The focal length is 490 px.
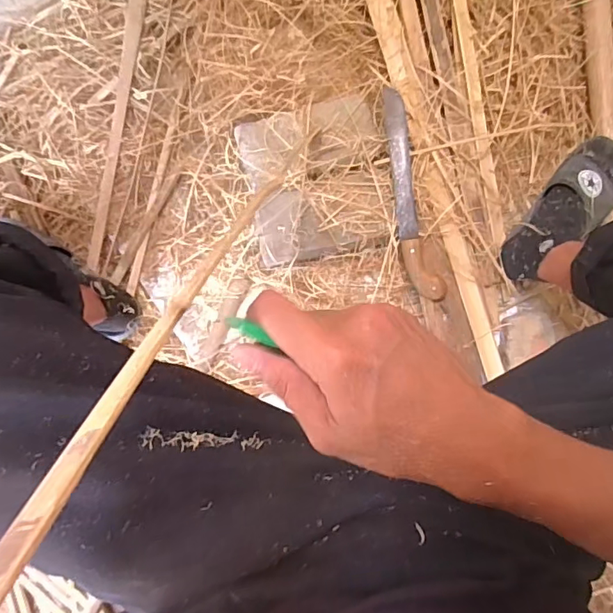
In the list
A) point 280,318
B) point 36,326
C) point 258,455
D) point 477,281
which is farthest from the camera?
point 477,281

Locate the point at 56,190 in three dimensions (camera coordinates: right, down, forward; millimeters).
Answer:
(-381, -179, 776)

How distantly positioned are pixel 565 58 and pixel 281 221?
56.1 cm

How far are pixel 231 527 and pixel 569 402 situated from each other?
0.279 metres

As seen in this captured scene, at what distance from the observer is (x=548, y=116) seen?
790 mm

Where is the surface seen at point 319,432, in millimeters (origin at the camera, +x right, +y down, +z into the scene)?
(7, 59, 232)

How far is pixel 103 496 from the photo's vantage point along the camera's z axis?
314 millimetres

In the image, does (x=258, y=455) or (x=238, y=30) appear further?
(x=238, y=30)

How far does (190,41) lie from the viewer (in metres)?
0.767

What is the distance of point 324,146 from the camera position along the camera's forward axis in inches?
28.73

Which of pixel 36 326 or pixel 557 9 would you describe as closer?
pixel 36 326

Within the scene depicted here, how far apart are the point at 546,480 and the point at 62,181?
782 mm

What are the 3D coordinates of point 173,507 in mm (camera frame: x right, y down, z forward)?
(-88, 134, 338)

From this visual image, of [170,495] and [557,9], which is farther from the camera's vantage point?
[557,9]

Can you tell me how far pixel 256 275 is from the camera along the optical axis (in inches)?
29.97

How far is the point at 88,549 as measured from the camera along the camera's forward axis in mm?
327

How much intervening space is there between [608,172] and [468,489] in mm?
709

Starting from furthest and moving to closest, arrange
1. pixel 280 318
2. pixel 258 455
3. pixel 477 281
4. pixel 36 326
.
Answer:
pixel 477 281 > pixel 258 455 > pixel 36 326 > pixel 280 318

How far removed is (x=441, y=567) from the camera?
1.131 ft

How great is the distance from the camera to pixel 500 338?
0.754 metres

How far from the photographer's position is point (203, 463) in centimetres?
35.0

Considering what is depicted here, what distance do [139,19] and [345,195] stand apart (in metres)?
0.433

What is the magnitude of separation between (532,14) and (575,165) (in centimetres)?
26.9
